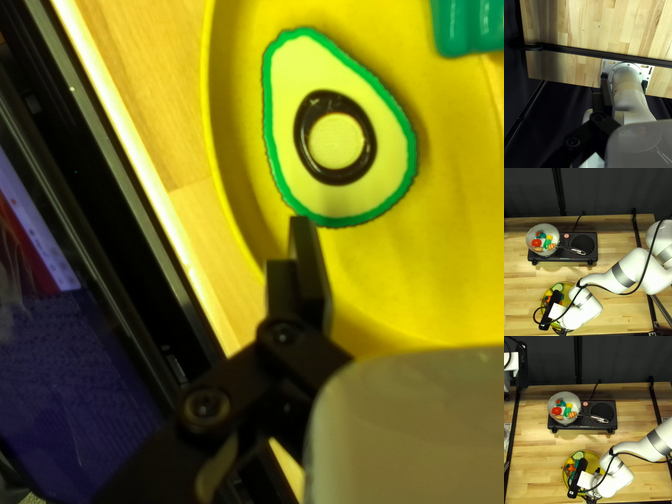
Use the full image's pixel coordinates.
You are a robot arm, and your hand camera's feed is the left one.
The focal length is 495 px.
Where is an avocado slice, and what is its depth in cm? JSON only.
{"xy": [386, 140], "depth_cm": 16.5}
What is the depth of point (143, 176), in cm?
19.3
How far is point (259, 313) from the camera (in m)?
0.214
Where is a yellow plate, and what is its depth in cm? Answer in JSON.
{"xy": [496, 290], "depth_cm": 20.8}
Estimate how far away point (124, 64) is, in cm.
17.9
